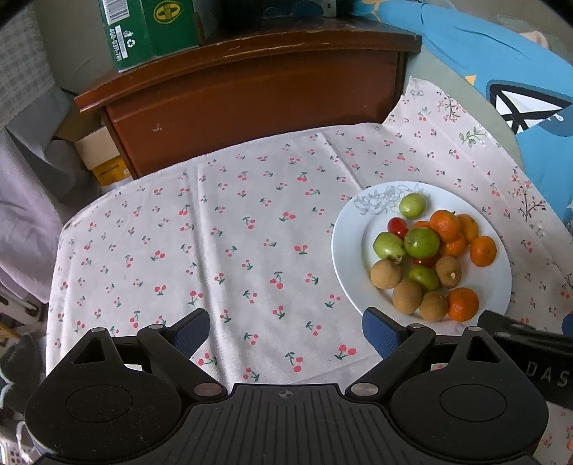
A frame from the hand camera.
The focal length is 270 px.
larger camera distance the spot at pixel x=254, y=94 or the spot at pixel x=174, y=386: The spot at pixel x=254, y=94
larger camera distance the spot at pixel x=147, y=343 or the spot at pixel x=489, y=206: The spot at pixel x=489, y=206
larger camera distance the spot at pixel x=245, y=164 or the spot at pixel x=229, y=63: The spot at pixel x=245, y=164
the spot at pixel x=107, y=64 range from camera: 48.3 centimeters
